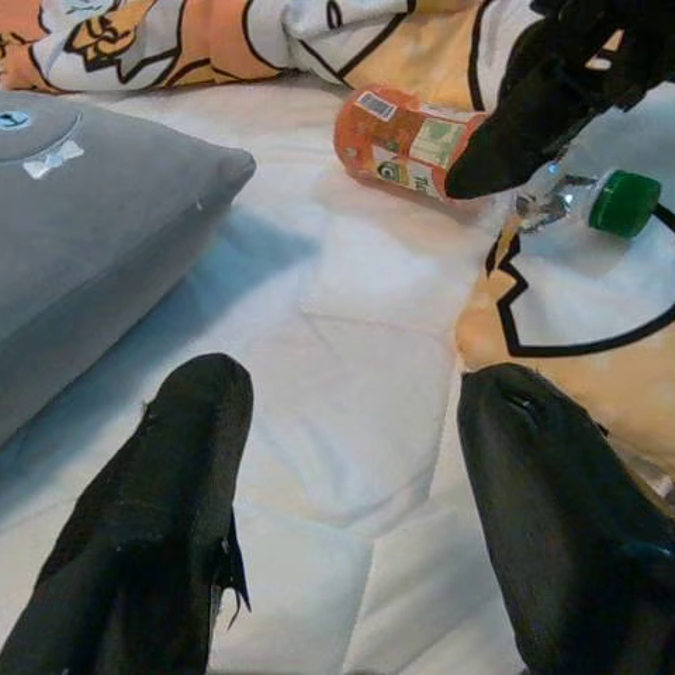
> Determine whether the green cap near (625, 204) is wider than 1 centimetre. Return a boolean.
True
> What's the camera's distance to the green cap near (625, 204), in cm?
27.3
